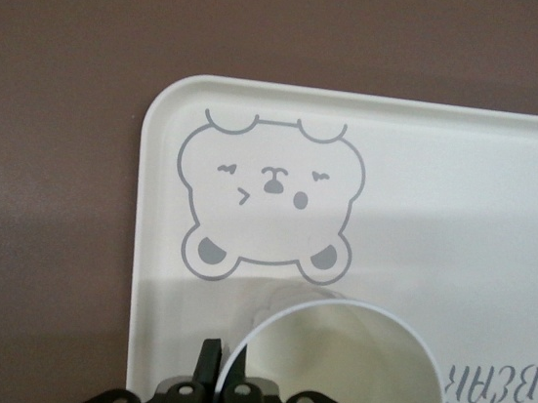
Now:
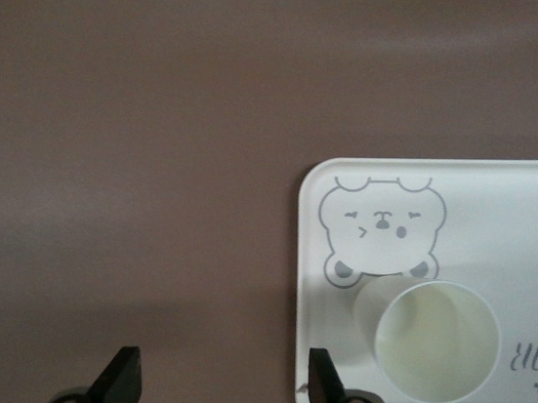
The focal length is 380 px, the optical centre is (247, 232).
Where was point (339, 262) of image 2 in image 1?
[205, 240]
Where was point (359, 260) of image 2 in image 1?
[237, 238]
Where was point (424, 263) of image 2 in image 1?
[331, 249]
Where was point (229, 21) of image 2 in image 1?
out of view
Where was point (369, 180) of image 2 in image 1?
[257, 118]
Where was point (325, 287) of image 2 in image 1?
[182, 277]
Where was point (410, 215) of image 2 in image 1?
[315, 176]
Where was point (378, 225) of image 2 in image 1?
[267, 188]
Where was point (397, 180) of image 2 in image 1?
[298, 122]
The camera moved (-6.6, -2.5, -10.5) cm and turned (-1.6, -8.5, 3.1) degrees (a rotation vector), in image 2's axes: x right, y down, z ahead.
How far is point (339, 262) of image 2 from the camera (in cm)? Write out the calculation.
In image 1: (205, 240)
Lens distortion: small
Corrected for the turn = (205, 240) rotated by (1.6, 8.5, -3.1) degrees = (262, 230)
Parallax in x = 262 - 339 = -77 px
Pixels from centre = 262 - 247 = 15 px
Depth = (focal length * move right - pixels from centre * move ahead) / parallax = (380 * (-6.6) - 15 * (-10.5)) / (-77) = (-2508 - (-157.5)) / (-77) = -2350.5 / (-77) = 30.5 cm
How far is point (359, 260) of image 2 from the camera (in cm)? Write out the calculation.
In image 1: (237, 238)
Lens distortion: small
Corrected for the turn = (237, 238) rotated by (1.6, 8.5, -3.1) degrees = (294, 226)
Parallax in x = 294 - 359 = -65 px
Pixels from centre = 294 - 247 = 47 px
Depth = (focal length * move right - pixels from centre * move ahead) / parallax = (380 * (-6.6) - 47 * (-10.5)) / (-65) = (-2508 - (-493.5)) / (-65) = -2014.5 / (-65) = 31.0 cm
